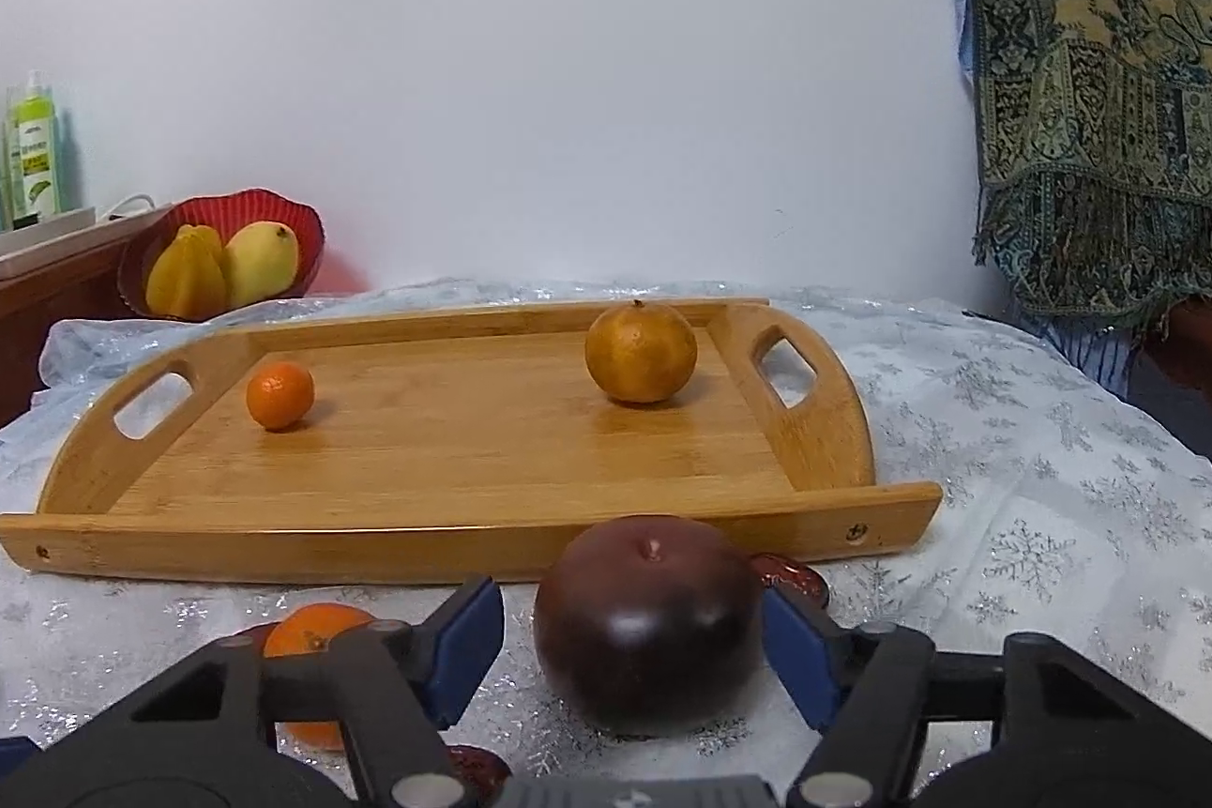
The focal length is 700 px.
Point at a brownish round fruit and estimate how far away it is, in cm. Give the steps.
Location: (641, 347)
Edges: (584, 343), (695, 362)
Size in the image = sqrt((695 - 584)**2 + (362 - 343)**2) = 113 px
Actual size ~ 5.3 cm
Depth = focal length * actual size / size in the image = 700 * 5.3 / 113 = 32.8 cm
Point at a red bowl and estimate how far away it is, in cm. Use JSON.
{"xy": [245, 207], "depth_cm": 65.9}
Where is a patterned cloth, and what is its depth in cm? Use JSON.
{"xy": [1151, 34], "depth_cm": 51.6}
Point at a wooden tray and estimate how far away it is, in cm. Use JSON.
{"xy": [458, 445], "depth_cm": 30.7}
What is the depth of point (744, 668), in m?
0.172
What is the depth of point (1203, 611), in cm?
20.0
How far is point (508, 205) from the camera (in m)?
0.718
